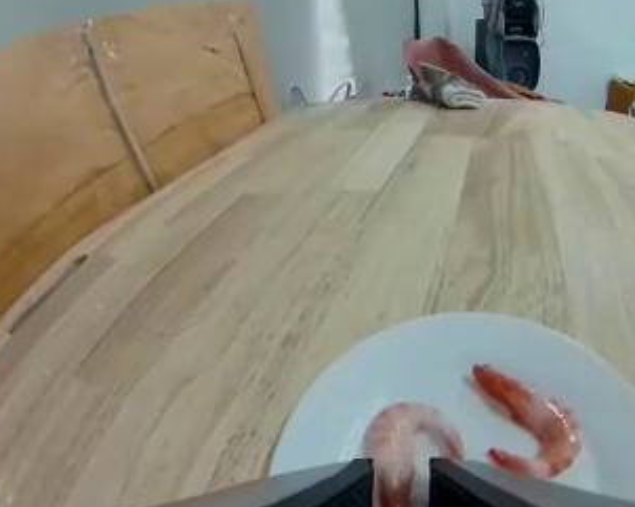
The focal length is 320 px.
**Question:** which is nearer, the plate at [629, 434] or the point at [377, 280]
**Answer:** the plate at [629, 434]

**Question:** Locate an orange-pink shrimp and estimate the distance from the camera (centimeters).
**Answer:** [533, 426], 9.0 cm

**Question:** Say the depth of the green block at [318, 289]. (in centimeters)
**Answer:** I can't see the green block here.

